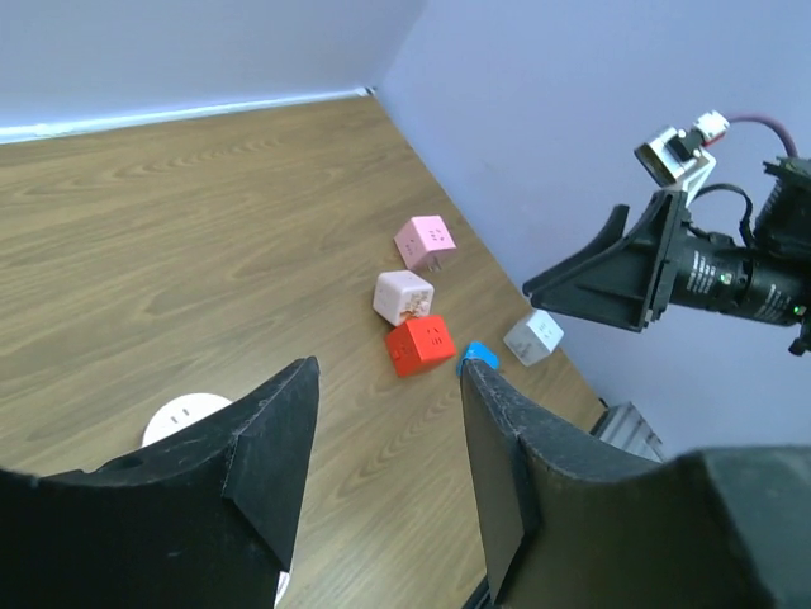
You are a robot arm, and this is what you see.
- Would a ruler show the pink cube socket at (423, 241) as wider than 47 mm?
A. No
B. Yes
- B
- Give me the direct distance from the orange rectangular plastic socket block at (421, 343) to the pink cube socket at (423, 241).
A. 283 mm
B. 167 mm
- B
- Let me know the depth of the orange rectangular plastic socket block.
A. 623 mm
B. 1704 mm
C. 1030 mm
D. 2818 mm
- A
